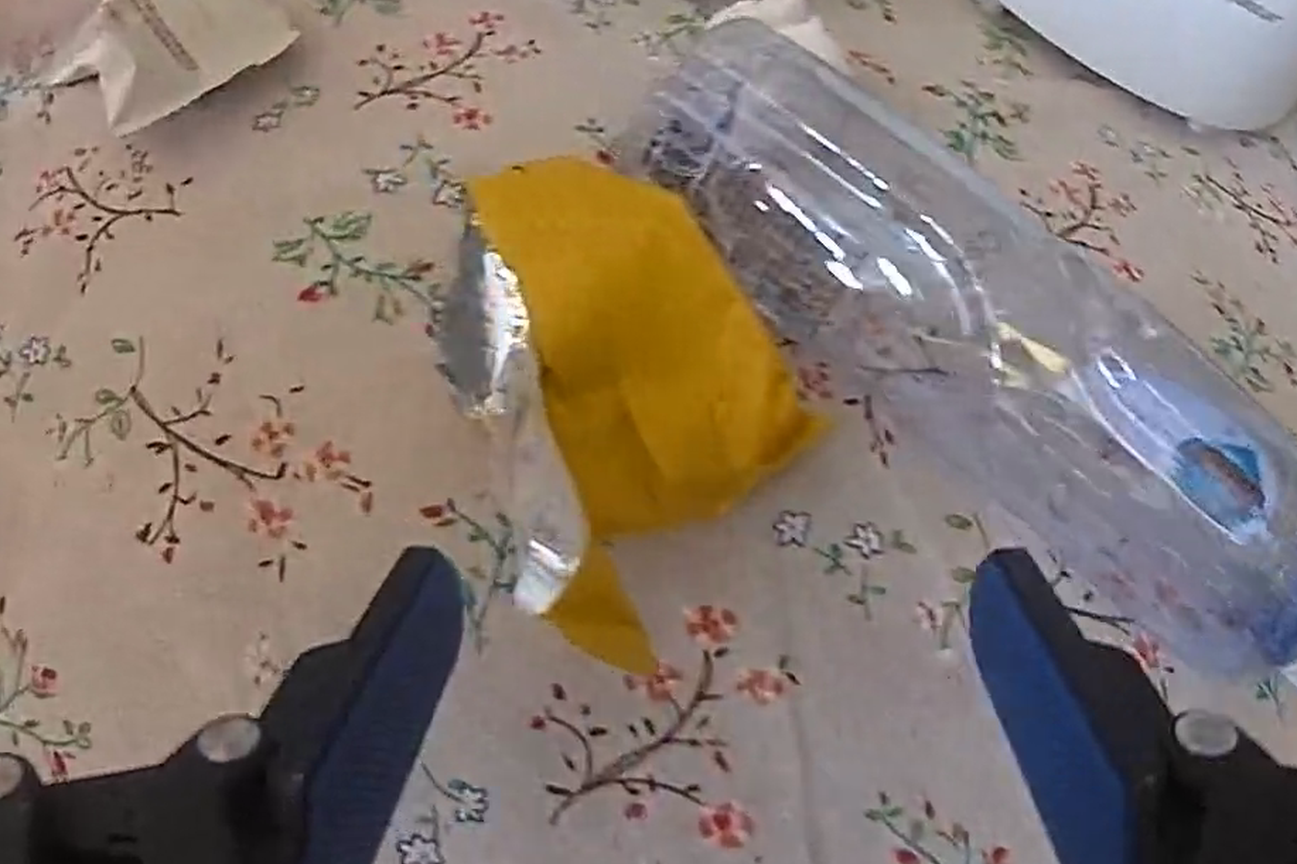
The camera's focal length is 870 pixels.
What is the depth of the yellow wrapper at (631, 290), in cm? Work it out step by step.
Actual size ≈ 8.4 cm
Edges: (578, 160), (721, 512)
Size in pixels = √((721 − 578)² + (512 − 160)²) = 380 px
Depth = focal length × actual size ÷ size in pixels = 870 × 8.4 ÷ 380 = 19.2 cm
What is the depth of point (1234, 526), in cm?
16.1
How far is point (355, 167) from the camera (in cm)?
22.4
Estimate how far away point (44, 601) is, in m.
0.144
